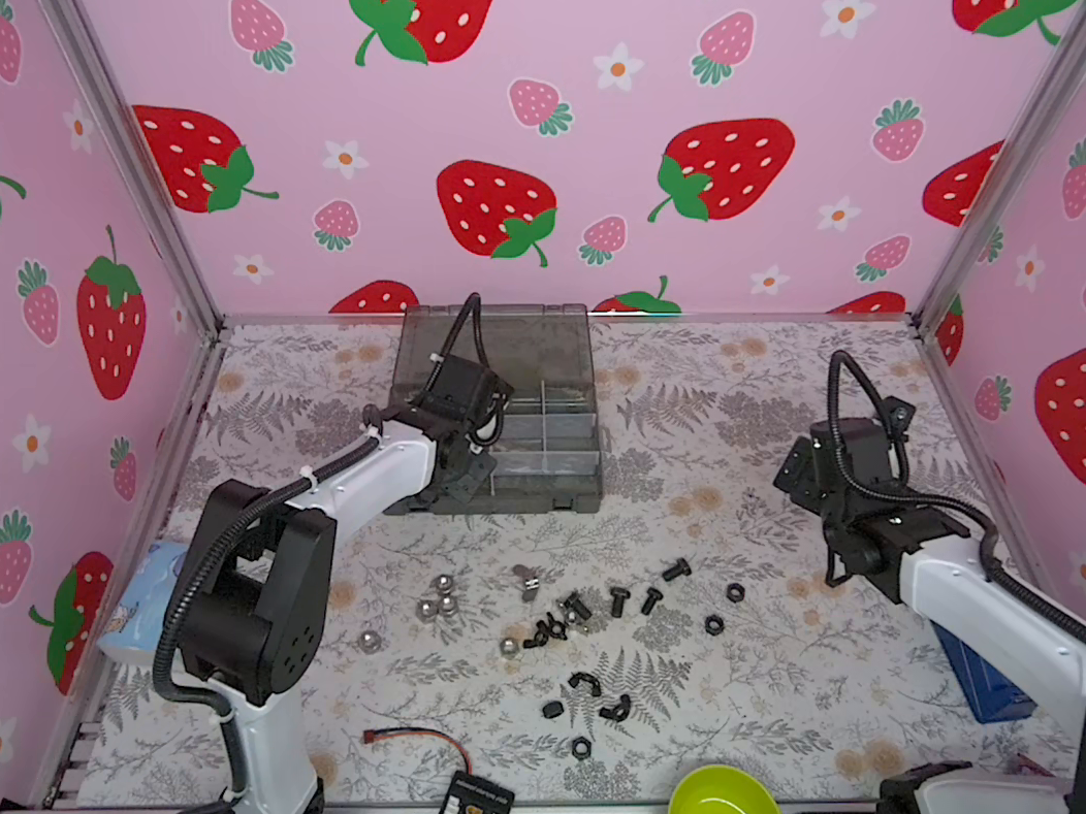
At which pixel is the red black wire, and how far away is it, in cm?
(368, 736), 83.2 cm
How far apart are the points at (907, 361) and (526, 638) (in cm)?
75.1
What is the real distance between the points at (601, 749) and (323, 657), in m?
0.337
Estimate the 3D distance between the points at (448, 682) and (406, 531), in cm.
20.8
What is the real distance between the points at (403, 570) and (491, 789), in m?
0.282
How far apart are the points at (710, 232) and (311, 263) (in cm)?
62.1
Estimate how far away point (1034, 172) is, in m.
1.021
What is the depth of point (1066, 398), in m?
0.952
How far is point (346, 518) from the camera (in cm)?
57.3
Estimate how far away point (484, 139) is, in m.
1.031
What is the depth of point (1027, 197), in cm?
104.7
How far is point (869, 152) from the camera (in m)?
1.047
